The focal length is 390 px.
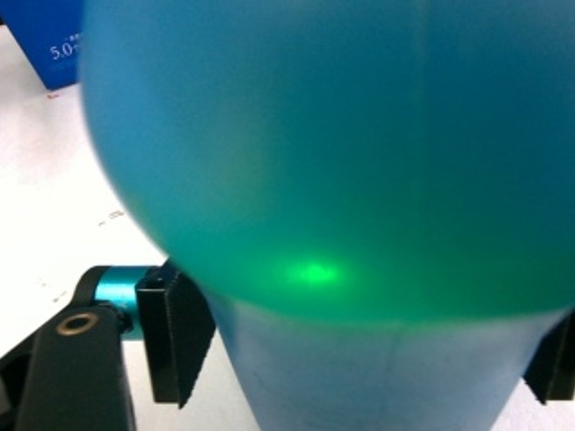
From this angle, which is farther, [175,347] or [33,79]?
[33,79]

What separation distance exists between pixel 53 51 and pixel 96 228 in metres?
0.21

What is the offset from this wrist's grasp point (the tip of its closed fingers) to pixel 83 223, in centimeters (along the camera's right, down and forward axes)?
(-14.0, -0.1, 13.5)

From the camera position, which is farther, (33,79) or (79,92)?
(33,79)

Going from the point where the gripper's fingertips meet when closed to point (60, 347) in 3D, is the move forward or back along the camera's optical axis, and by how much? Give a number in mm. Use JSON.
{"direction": "back", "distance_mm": 51}

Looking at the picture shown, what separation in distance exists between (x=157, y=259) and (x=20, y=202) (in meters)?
0.12

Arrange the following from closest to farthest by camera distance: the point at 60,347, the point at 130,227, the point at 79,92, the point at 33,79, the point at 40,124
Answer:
the point at 60,347, the point at 130,227, the point at 40,124, the point at 79,92, the point at 33,79

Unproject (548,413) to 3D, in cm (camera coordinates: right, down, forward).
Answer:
(10.3, 7.9, 14.9)

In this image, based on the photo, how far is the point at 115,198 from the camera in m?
0.26

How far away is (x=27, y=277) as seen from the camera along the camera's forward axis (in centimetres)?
22.2

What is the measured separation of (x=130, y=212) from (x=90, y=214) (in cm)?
2.7

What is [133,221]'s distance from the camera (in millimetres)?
243

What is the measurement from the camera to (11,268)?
22.8cm

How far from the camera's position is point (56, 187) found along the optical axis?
27.4 cm

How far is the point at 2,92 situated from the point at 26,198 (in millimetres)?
178

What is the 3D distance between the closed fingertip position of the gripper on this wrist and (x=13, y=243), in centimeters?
22.2

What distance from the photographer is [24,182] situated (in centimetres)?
28.2

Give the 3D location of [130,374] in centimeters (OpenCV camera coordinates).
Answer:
(-7.0, 7.1, 17.8)

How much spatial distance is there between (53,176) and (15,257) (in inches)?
2.83

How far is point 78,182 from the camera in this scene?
0.28 metres

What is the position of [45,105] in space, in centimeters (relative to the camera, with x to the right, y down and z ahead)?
(-21.4, -9.8, 35.4)

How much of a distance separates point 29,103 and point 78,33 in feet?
0.25

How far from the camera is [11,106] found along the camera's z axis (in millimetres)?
357

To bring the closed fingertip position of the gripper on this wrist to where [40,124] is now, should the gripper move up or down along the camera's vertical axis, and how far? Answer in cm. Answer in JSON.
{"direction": "up", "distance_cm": 8.2}

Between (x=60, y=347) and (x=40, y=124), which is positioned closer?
(x=60, y=347)

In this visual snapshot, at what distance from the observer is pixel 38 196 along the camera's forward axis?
0.27 metres

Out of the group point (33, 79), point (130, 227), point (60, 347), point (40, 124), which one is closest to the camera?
point (60, 347)
